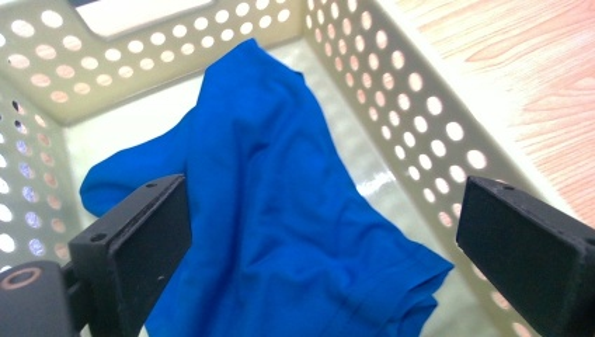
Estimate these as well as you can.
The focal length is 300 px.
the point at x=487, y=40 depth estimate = 0.242 metres
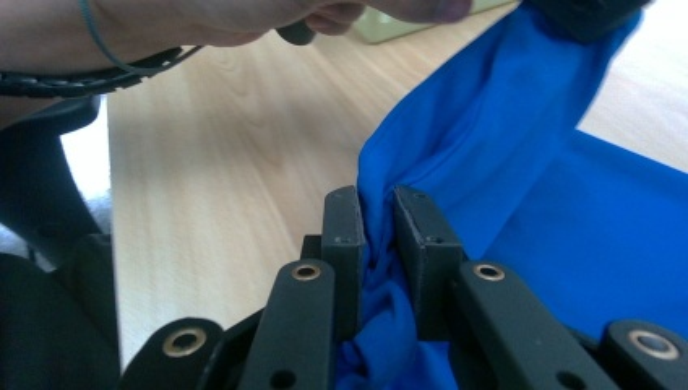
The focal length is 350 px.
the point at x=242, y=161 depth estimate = 0.221 metres
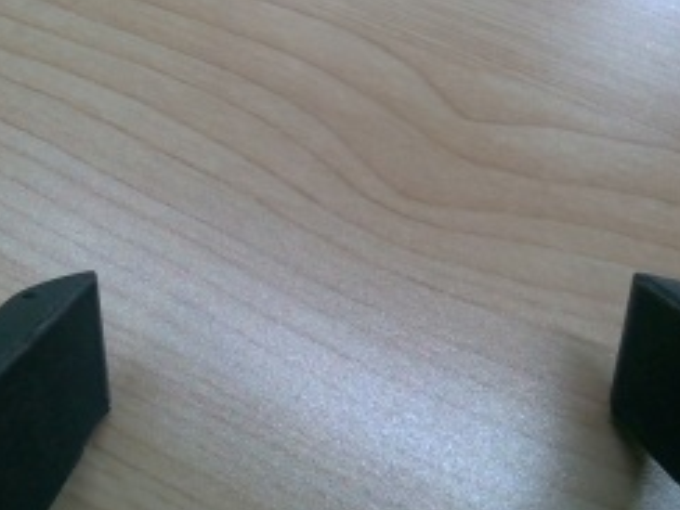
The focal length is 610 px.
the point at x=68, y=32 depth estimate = 0.139 metres
